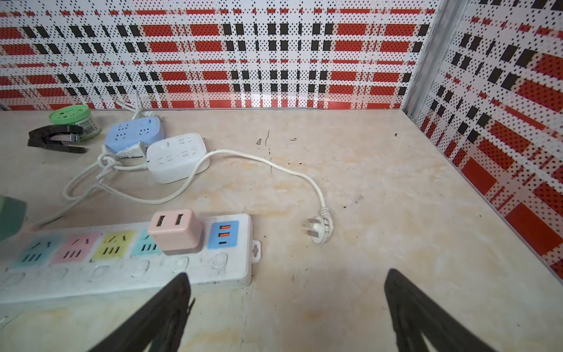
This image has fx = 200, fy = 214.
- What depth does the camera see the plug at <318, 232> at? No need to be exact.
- About 10 in.
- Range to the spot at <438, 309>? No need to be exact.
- About 3 in.
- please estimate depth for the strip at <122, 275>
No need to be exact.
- About 8 in.
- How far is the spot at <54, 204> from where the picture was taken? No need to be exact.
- About 12 in.
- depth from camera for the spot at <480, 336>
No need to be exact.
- About 8 in.
